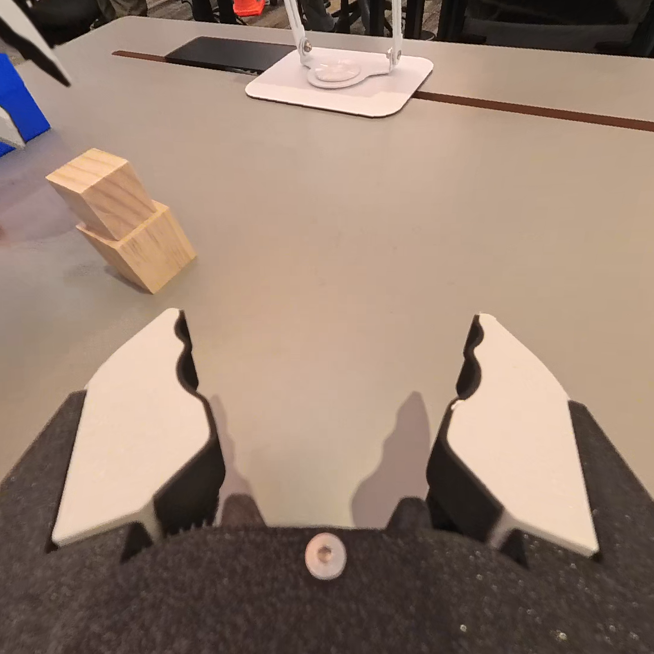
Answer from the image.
Estimate depth: the spot at (x=404, y=367).
215 millimetres
please estimate depth for the spot at (x=34, y=120)
436 millimetres
If I'm looking through this camera, how far away is the spot at (x=608, y=66)?
406 millimetres
Looking at this photo, what's the depth of the spot at (x=645, y=505)?
60 millimetres
Distance, the spot at (x=524, y=596) to the spot at (x=645, y=505)?
35 millimetres
Need to know the nearer one: the spot at (x=524, y=596) or the spot at (x=265, y=124).
the spot at (x=524, y=596)
Tell me the distance from the viewpoint to the spot at (x=52, y=210).
349 millimetres
Judging from the image, how far is the spot at (x=34, y=120) from the spot at (x=52, y=210)?
197 millimetres
